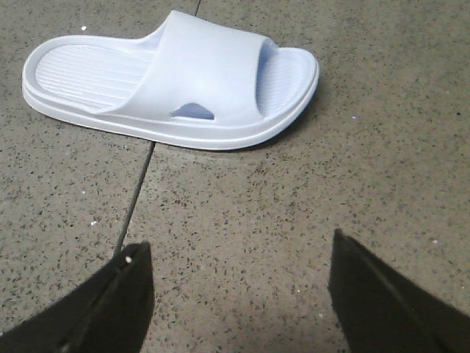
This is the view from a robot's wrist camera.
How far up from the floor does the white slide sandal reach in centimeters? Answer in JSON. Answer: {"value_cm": 5.7}
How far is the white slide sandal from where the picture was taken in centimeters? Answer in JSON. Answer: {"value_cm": 25.5}
